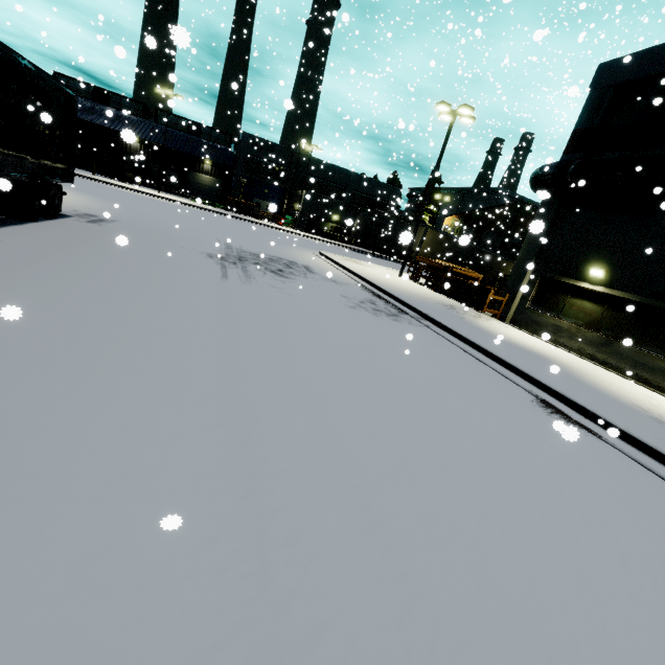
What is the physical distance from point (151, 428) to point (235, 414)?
86 centimetres

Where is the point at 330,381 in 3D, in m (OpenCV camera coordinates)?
(-0.02, 0.76, 5.28)

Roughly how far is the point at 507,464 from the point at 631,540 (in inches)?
51.6

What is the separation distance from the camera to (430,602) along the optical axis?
2.37 meters

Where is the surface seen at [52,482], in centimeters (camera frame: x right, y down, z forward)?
(-203, 109, 243)

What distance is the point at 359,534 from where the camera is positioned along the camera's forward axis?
2747mm

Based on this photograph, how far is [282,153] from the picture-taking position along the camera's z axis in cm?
4624

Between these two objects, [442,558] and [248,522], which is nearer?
[248,522]

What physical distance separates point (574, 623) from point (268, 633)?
91.0 inches

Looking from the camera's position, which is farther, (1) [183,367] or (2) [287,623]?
(1) [183,367]

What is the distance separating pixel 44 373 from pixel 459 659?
442cm

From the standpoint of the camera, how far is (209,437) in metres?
3.31

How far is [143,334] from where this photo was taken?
5.03 meters

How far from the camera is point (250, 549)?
2.37 m

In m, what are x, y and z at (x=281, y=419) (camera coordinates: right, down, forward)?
(-0.60, 1.02, 3.93)

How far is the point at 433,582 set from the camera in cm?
251

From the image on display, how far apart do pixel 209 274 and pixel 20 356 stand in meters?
6.25

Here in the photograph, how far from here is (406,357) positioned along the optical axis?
294 inches

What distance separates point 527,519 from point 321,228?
4350cm

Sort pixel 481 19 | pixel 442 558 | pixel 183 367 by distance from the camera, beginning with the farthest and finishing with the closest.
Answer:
pixel 481 19 → pixel 183 367 → pixel 442 558

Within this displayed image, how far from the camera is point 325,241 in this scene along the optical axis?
40.0m

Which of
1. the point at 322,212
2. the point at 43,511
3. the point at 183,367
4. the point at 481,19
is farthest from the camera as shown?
the point at 322,212

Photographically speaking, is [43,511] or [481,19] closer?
[43,511]
